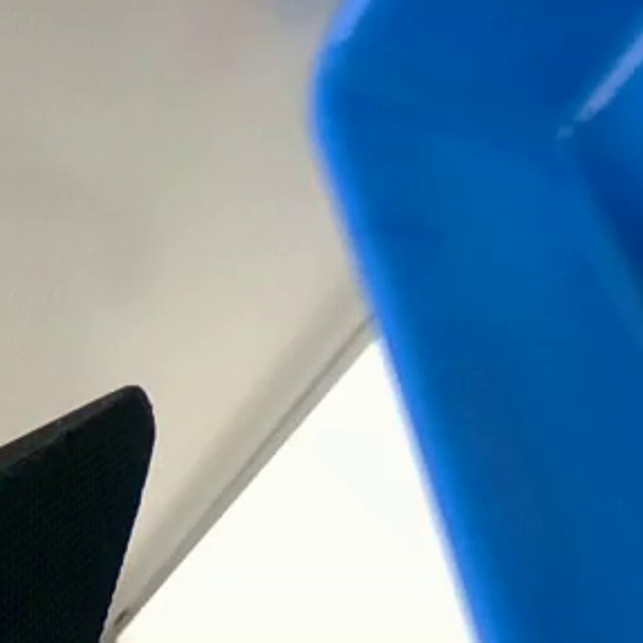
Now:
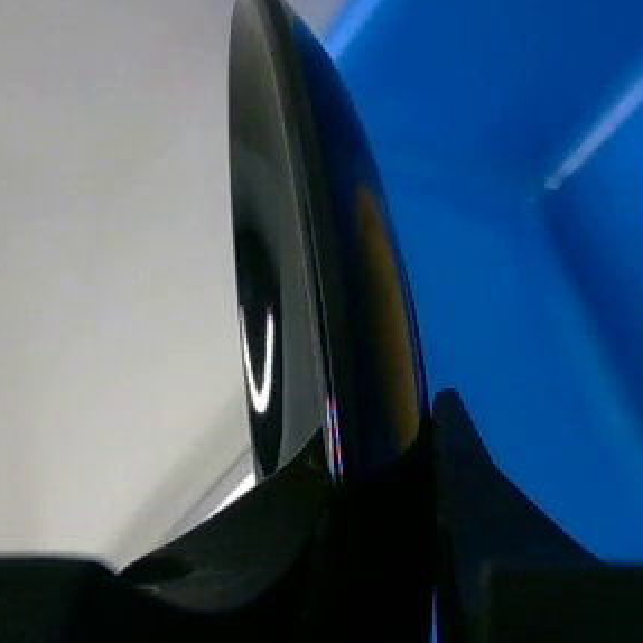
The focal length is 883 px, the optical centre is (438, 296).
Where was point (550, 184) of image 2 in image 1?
[579, 117]
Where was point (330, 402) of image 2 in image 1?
moved
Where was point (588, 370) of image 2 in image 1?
[621, 295]
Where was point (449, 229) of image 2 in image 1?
[481, 165]
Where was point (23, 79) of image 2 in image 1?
[71, 34]
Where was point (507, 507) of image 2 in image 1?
on the gripper
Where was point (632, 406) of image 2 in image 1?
out of view
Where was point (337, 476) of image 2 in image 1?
on the gripper
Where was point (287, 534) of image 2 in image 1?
on the gripper
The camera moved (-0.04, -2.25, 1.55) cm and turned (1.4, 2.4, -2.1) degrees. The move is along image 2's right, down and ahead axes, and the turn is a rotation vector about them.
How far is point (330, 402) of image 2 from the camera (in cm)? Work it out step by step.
In image 1: it moved, so can't triangulate
Estimated depth ≈ 10.6 cm
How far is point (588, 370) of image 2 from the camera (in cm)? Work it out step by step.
In image 1: (621, 295)
Lens distortion: small
Without the rotation = (621, 295) rotated by (-1.4, -2.4, 2.1) degrees = (582, 322)
Parallax in y = 322 - 370 = -48 px
Pixels from centre = 322 - 296 = 26 px
Depth = (focal length × move down - pixels from centre × move ahead) / parallax = (883 × (-2.25) - 26 × 1.55) / (-48) = (-1986.75 - 40.3) / (-48) = -2027.05 / (-48) = 42.2 cm
